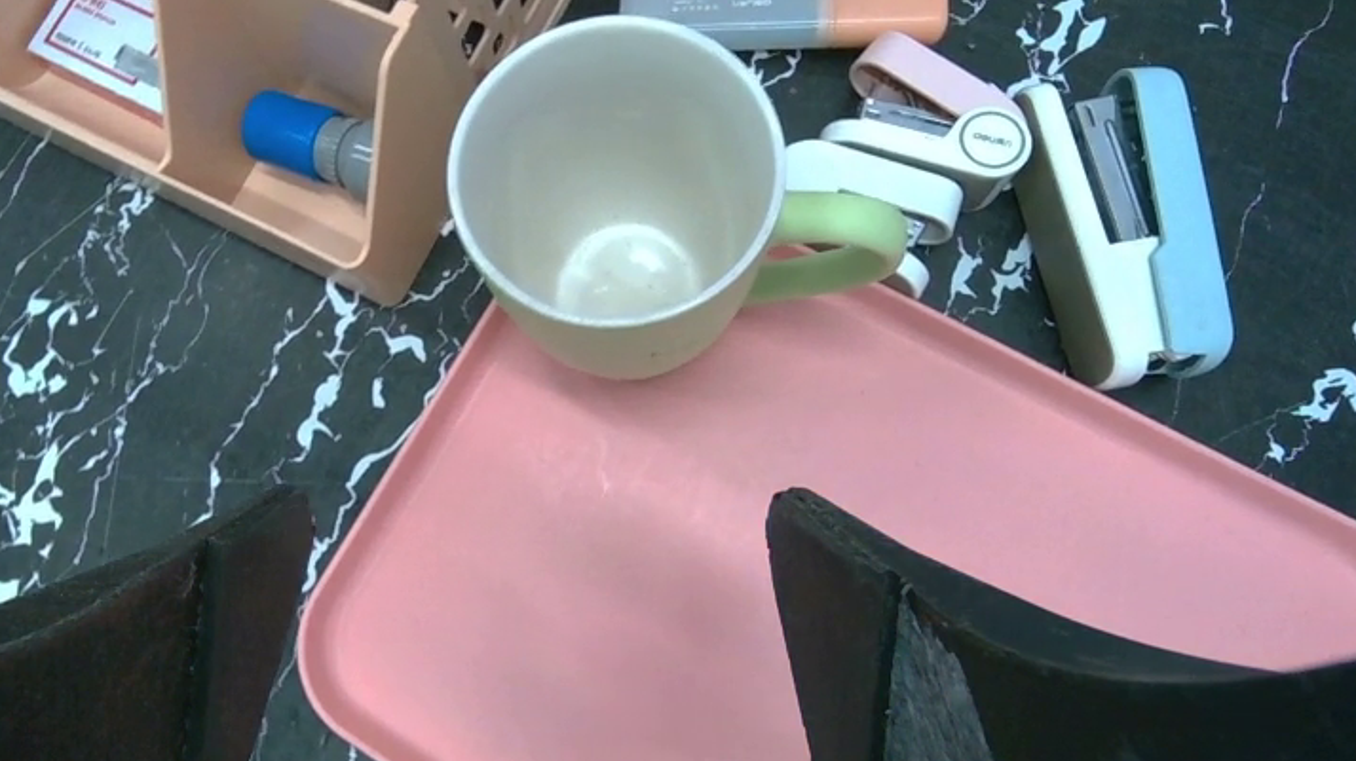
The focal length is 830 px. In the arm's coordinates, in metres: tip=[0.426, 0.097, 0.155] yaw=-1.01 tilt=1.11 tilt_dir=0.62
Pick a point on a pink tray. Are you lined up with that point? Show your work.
Pink tray: at (544, 659)
Where the gripper would land if lowered vertically: (596, 549)
Offset right in the picture ≈ -0.018 m
Offset up in the picture ≈ -0.037 m
Picture right, in the arm's axes = (cos(yaw), sin(yaw)) = (cos(-1.01), sin(-1.01)) = (0.532, -0.847)
Picture up, in the arm's axes = (-sin(yaw), cos(yaw)) = (0.847, 0.532)
Move = offset right · picture right + offset up · picture up = -0.018 · (0.532, -0.847) + (-0.037) · (0.847, 0.532) = (-0.041, -0.004) m
New position = tip + move = (0.426, 0.097) + (-0.041, -0.004) = (0.385, 0.093) m
Length of the move = √((-0.041)² + (-0.004)²) = 0.041 m
Lined up (within 0.02 m)? 0.041 ≥ 0.02, so no
